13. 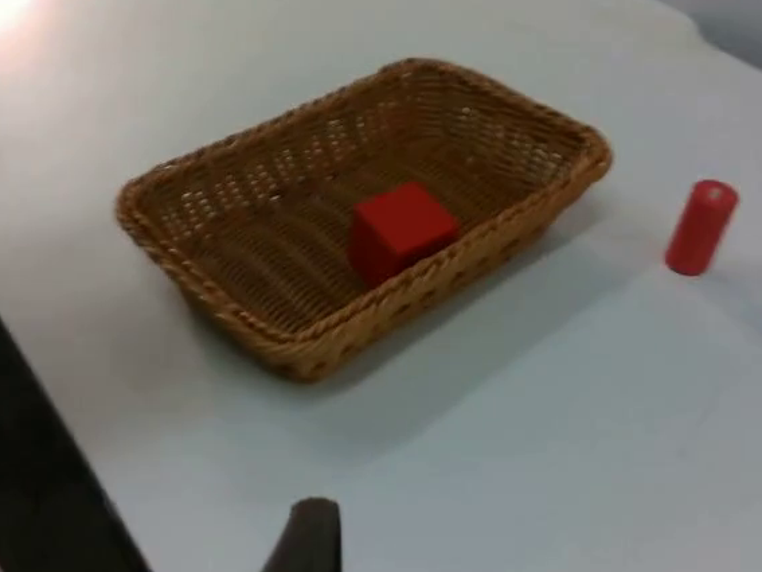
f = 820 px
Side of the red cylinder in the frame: right.
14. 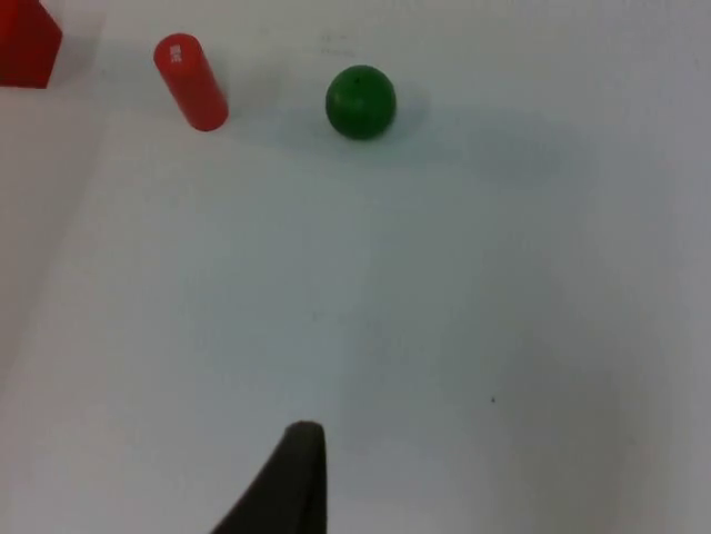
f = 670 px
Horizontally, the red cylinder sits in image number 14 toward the left.
